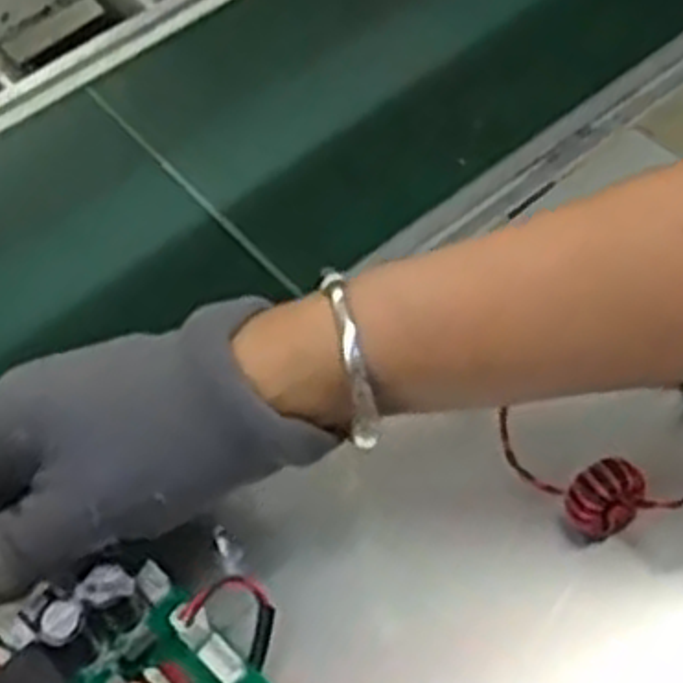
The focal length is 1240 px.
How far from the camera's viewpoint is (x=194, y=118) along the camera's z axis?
1.095 meters

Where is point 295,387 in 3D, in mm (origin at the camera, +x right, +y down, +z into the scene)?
(-14, 14, 371)

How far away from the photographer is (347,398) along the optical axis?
377mm

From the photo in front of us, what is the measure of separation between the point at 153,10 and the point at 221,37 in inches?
2.49

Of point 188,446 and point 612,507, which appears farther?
point 612,507

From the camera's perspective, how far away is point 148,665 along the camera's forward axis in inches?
15.98

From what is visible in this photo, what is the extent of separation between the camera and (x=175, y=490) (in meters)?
0.377

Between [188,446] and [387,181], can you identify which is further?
[387,181]

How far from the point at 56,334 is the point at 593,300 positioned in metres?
0.556

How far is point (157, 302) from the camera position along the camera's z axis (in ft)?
2.888

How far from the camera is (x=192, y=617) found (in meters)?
0.403

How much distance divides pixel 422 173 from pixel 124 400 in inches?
25.41

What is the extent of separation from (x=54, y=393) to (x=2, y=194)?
70.3cm

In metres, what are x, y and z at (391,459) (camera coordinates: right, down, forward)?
(0.020, 0.047, 0.491)

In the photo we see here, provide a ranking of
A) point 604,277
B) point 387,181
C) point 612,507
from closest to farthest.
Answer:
point 604,277
point 612,507
point 387,181

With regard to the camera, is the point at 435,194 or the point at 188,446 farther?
the point at 435,194

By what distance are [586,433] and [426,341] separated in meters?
0.145

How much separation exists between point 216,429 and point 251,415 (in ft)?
0.036

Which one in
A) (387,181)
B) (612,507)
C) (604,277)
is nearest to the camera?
(604,277)

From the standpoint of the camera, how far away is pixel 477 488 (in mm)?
492

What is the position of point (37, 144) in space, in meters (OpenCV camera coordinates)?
(-0.251, -0.163, 1.042)

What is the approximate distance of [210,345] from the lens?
37.1 cm

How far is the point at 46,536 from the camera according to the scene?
388 millimetres
